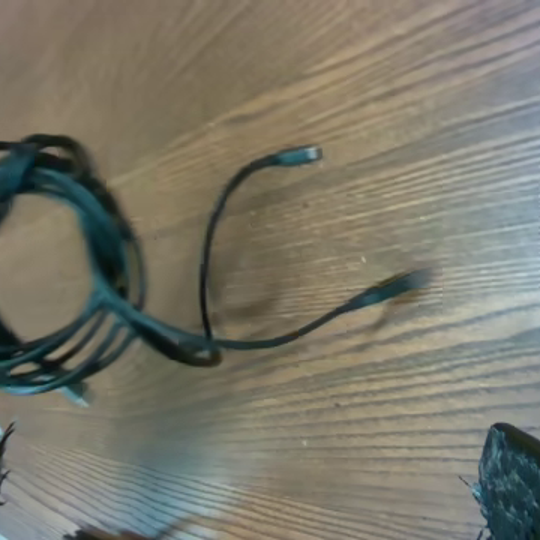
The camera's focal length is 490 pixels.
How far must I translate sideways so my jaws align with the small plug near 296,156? Best guess: 0.032 m to the right.
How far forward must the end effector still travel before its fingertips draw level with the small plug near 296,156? Estimated 0.261 m.
